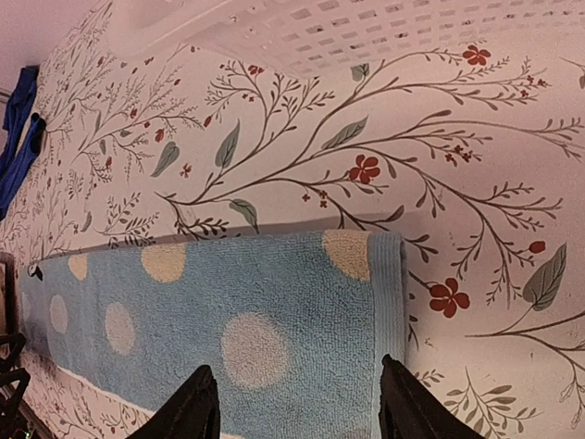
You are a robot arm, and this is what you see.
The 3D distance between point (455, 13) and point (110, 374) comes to 13.4 inches.
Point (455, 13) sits 4.1 inches from the camera.
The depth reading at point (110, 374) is 8.7 inches.
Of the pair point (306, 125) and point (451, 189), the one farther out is point (306, 125).
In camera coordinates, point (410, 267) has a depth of 5.5 inches.
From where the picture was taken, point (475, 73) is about 5.3 inches away.
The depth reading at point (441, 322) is 5.2 inches.
